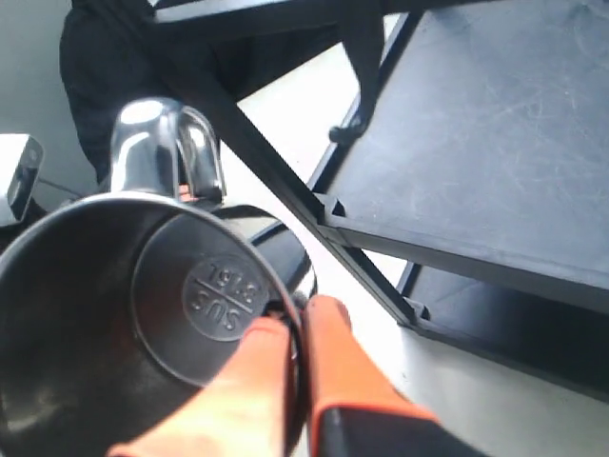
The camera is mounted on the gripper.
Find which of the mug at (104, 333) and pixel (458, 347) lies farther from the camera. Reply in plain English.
Pixel (458, 347) is deeper.
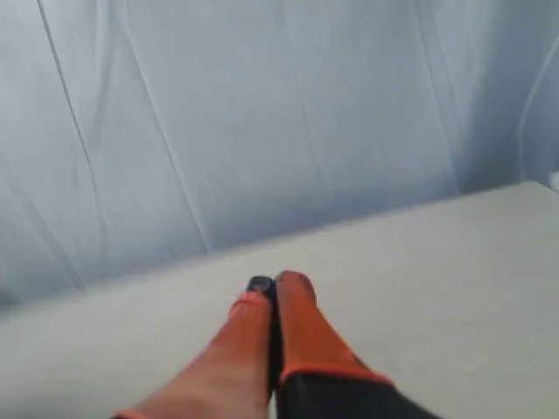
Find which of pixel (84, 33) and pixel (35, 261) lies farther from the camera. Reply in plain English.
Pixel (35, 261) is deeper.
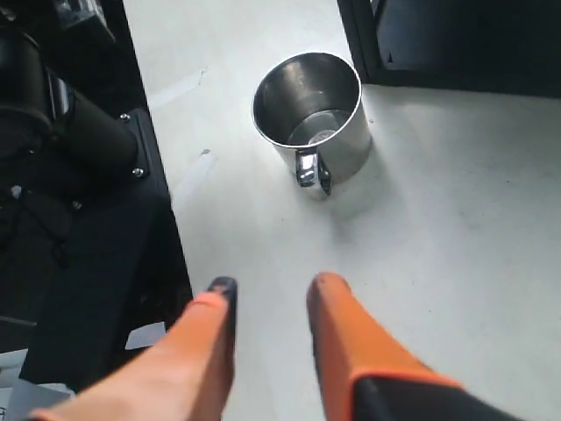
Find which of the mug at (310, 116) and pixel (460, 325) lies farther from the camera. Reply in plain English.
The mug at (310, 116) is deeper.
